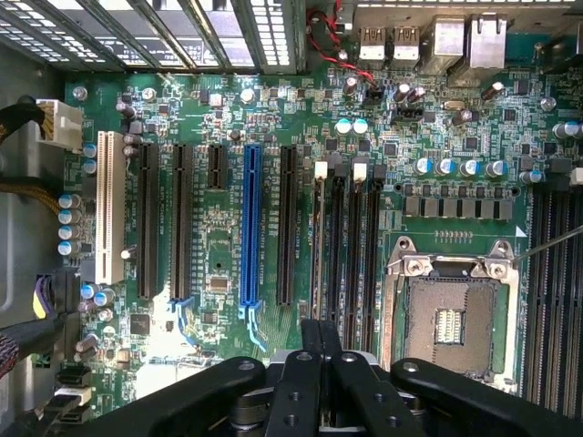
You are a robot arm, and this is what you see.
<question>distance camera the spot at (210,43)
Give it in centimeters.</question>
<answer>17.4 centimeters</answer>
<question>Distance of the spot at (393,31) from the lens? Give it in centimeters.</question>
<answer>18.8 centimeters</answer>
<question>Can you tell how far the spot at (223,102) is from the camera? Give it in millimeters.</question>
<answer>208 millimeters</answer>
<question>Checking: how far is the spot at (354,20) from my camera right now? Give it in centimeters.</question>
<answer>17.9 centimeters</answer>
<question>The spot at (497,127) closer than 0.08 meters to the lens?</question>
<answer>no</answer>
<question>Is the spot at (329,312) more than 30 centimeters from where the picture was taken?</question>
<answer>no</answer>
